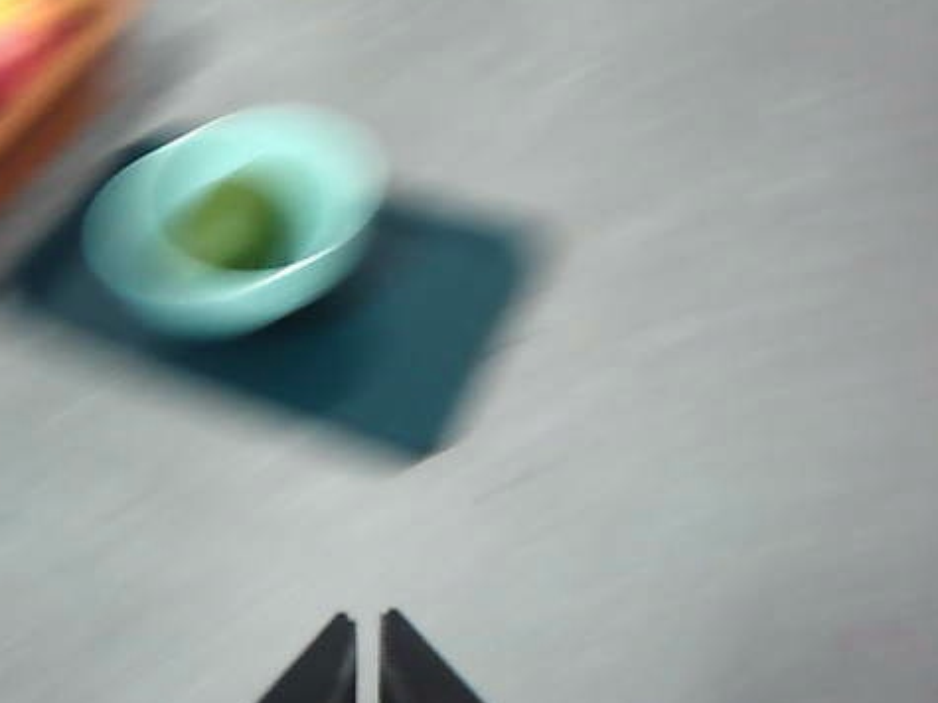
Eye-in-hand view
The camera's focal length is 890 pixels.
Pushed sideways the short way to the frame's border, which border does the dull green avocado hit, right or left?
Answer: left
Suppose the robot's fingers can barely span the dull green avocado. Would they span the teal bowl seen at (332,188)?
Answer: no
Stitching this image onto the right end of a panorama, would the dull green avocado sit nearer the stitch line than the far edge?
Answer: yes
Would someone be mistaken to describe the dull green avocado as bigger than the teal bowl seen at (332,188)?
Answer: yes
